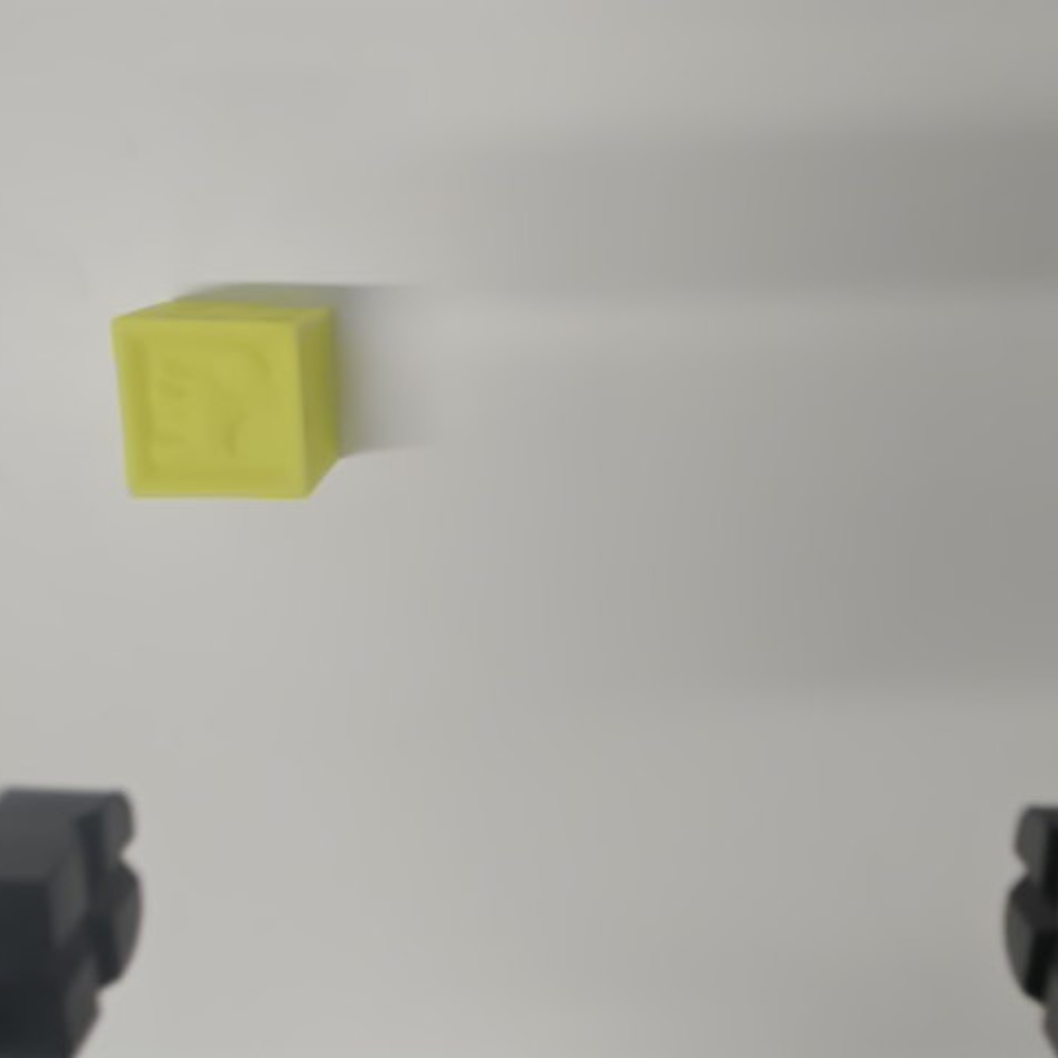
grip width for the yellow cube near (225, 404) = 7.8 centimeters.
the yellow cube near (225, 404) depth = 33.9 centimeters.
